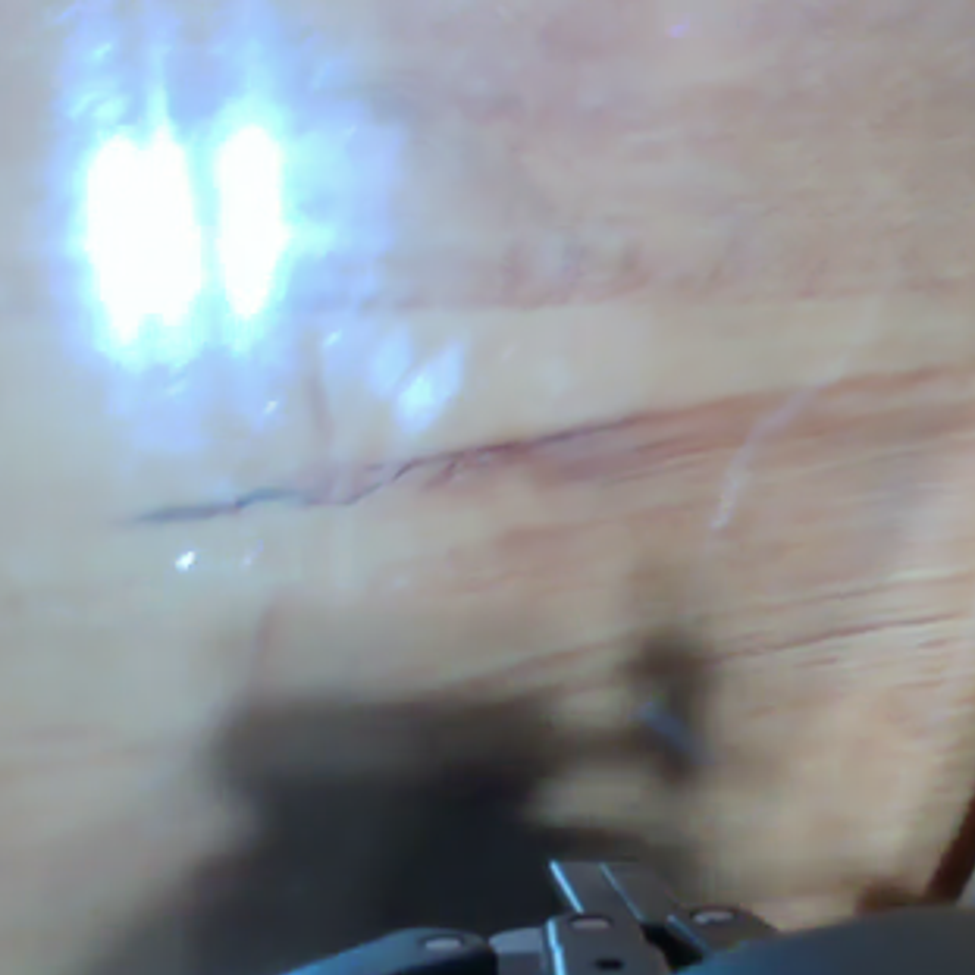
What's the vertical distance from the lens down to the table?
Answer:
417 mm
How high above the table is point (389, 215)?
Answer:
0 mm
